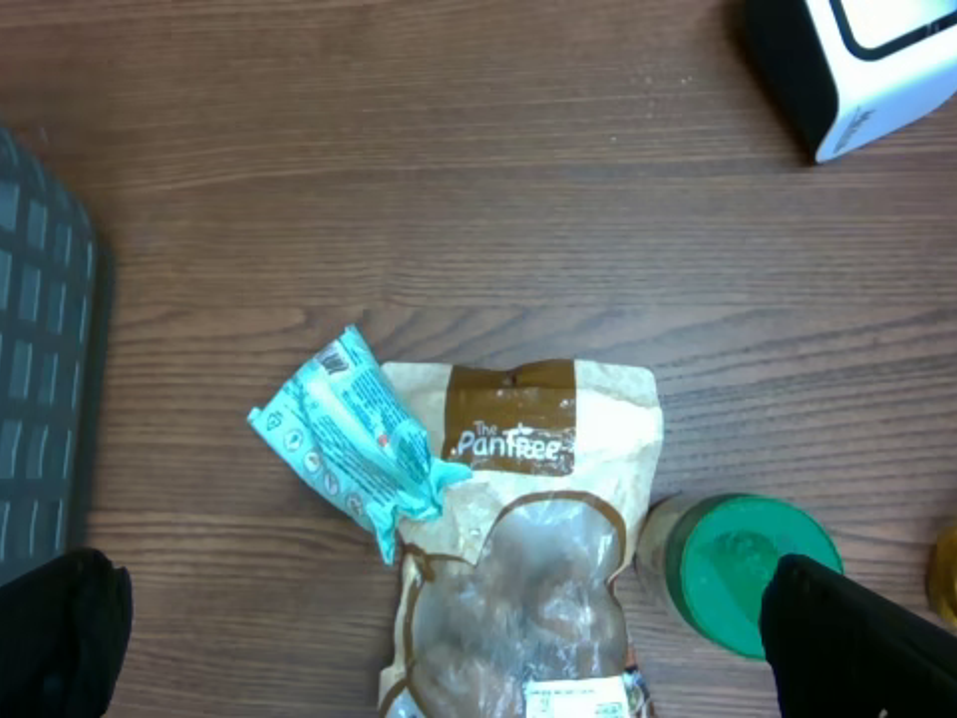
The gripper's remaining advance to be level with the mint-green packet at <335, 425> is 22 cm.
Distance from the claw tips to the snack pouch at <513, 645> is estimated at 24 cm.
Distance from the fingertips to the ribbed green lid at <738, 529>: 22 cm.
Measured left/right from the fingertips, the mint-green packet at <335, 425> sits 5 cm left.
